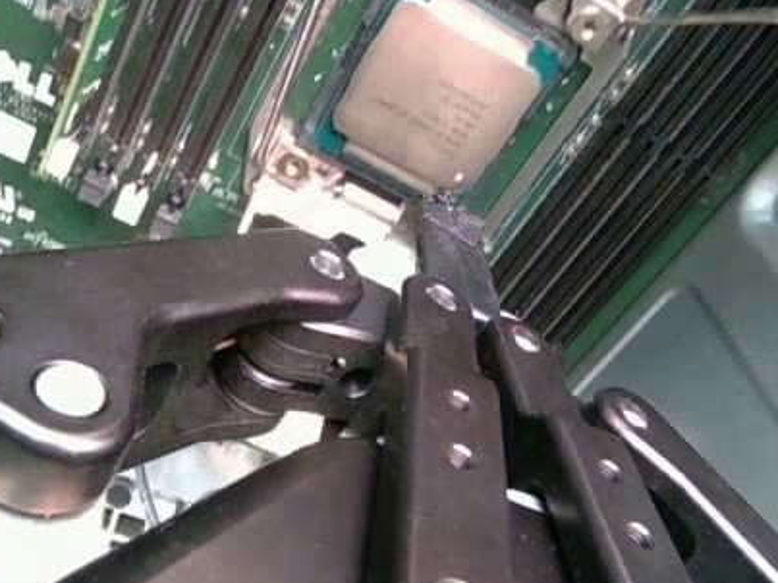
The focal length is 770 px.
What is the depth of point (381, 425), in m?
0.10
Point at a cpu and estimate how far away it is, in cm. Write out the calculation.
Location: (439, 89)
Endpoints: (384, 170), (492, 8)
Size in the image = √((492 − 384)² + (170 − 8)²) = 195 px
Actual size ≈ 4.9 cm
Distance = focal length × actual size ÷ size in the image = 770 × 4.9 ÷ 195 = 19.3 cm
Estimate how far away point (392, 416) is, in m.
0.09
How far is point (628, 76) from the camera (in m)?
0.20
